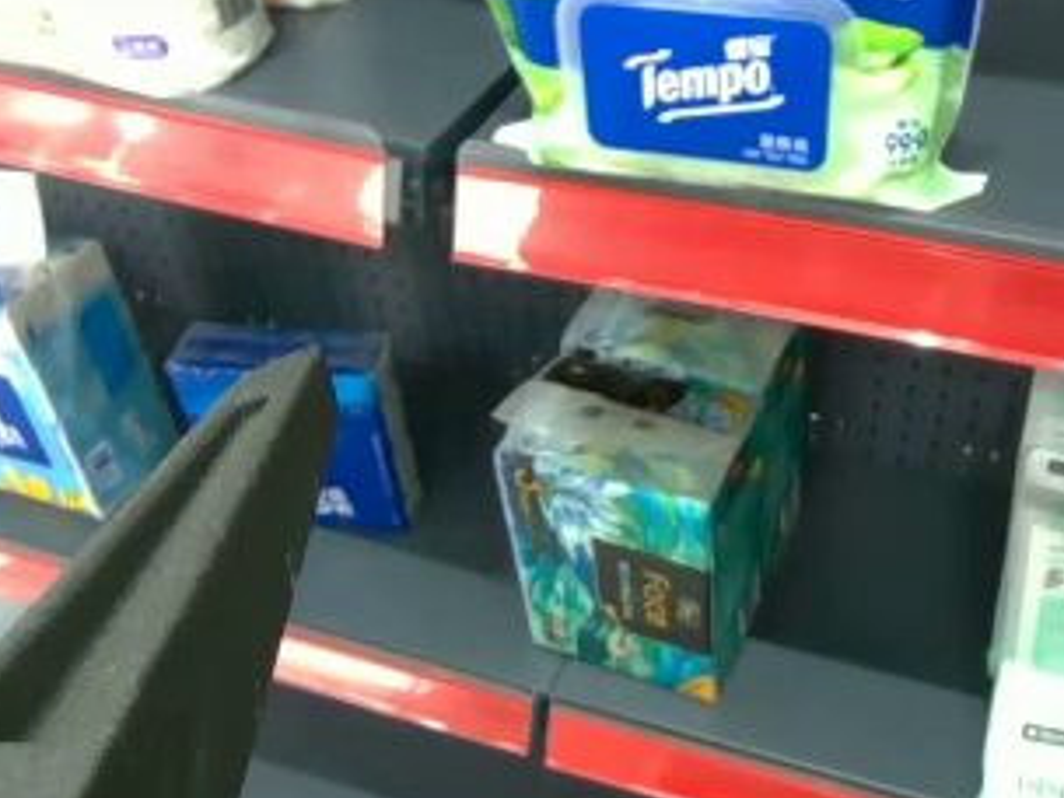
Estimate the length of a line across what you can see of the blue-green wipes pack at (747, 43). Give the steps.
True size ≈ 17.3 cm
Opposite edges: (502, 34), (971, 53)
Apparent size = √((971 - 502)² + (53 - 34)²) = 469 px
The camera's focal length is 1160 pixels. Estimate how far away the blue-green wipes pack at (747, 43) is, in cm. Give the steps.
Depth = focal length × true size / apparent size = 1160 × 17.3 / 469 = 42.8 cm
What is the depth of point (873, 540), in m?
0.843
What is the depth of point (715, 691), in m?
0.726
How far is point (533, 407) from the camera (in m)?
0.648
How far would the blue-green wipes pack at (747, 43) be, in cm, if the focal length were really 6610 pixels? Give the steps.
Depth = focal length × true size / apparent size = 6610 × 17.3 / 469 = 243.8 cm
